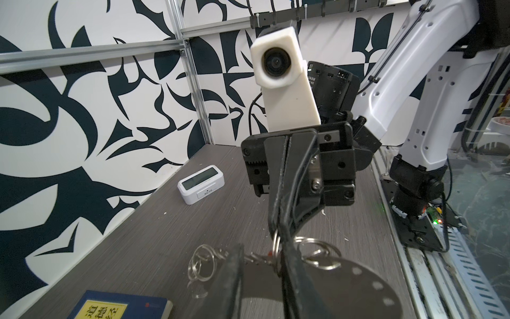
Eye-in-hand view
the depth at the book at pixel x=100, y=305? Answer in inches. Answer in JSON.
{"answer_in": 13.2}
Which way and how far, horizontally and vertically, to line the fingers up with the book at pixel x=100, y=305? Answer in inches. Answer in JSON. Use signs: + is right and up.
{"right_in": -11.9, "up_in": -11.9}
